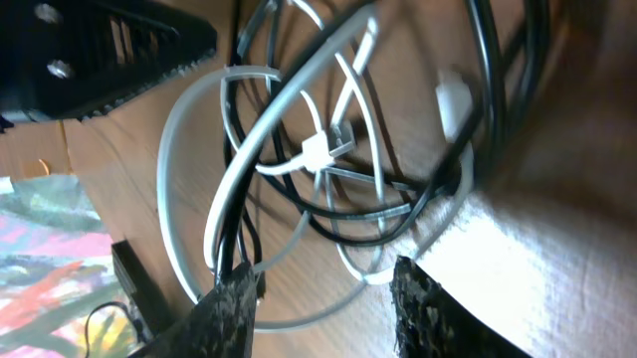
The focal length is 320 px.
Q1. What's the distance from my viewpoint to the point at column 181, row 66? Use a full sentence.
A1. The range from the camera to the point at column 181, row 66 is 14.8 cm.

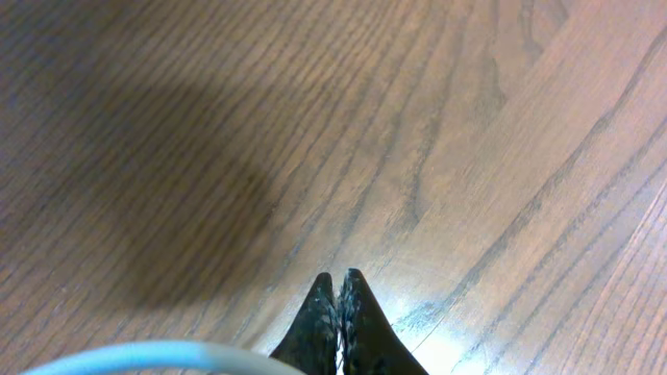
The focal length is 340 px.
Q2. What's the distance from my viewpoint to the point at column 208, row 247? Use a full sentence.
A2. The range from the camera to the point at column 208, row 247 is 13.5 cm.

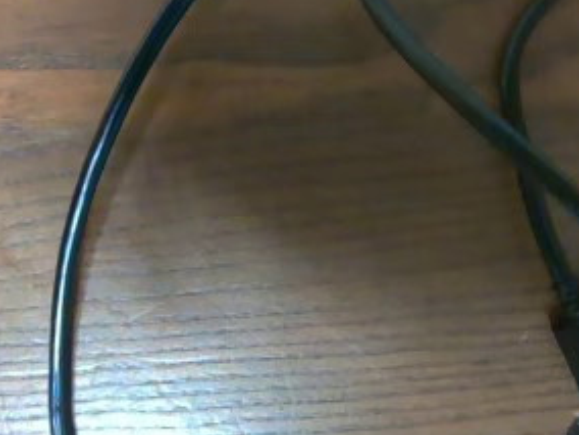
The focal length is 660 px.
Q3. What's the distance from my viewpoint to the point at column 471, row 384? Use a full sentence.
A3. The range from the camera to the point at column 471, row 384 is 16.6 cm.

